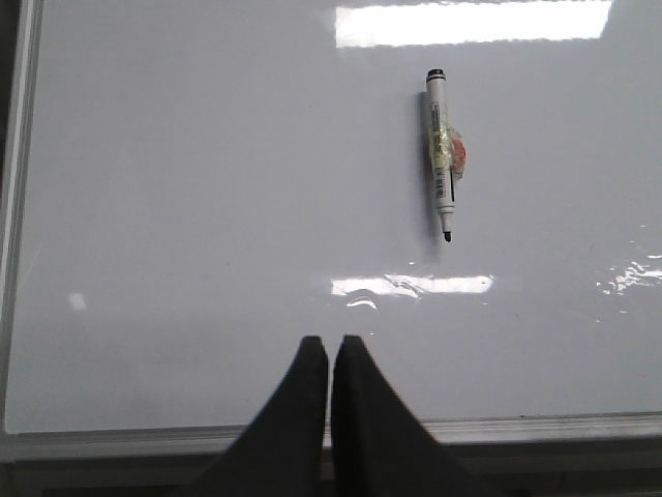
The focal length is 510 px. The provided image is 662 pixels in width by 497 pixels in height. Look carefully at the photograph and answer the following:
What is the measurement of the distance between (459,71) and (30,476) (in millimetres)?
475

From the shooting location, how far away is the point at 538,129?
0.42 meters

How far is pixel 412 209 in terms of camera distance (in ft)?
1.33

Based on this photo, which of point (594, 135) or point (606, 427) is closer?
point (606, 427)

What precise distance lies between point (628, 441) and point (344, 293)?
240mm

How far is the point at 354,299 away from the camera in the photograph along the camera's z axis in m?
0.39

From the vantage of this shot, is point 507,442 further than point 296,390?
Yes

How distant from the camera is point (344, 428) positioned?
86mm

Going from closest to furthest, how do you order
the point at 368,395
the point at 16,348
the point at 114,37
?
the point at 368,395 < the point at 16,348 < the point at 114,37

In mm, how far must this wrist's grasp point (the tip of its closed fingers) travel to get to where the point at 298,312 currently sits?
275

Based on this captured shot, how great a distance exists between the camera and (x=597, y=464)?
0.43 m

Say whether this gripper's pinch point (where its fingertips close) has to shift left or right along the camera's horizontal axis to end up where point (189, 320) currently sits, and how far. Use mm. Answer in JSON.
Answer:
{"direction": "left", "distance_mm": 106}

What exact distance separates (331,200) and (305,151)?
1.77 inches

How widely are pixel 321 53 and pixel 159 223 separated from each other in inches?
7.54

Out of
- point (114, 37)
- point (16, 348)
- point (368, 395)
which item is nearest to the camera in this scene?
point (368, 395)

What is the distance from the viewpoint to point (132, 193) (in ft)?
1.30

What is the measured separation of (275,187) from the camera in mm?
403

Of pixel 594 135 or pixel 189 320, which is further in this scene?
pixel 594 135

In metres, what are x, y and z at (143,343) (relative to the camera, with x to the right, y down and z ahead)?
(-0.139, 0.085, 0.379)

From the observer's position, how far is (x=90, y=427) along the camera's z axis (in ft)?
1.21

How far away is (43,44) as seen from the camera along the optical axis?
1.367ft

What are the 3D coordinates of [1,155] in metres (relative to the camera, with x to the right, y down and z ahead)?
(-0.259, -0.056, 0.404)

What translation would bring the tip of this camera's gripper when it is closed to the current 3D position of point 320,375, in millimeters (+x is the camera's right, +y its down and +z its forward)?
(-2, -6, -23)

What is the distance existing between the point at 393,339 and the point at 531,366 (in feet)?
0.35

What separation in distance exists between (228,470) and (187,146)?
36.6 centimetres

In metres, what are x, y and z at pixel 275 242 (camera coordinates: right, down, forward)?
(-0.044, 0.012, 0.395)

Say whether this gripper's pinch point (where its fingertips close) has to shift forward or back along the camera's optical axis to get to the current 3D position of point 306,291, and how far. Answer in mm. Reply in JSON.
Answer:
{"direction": "forward", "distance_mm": 275}
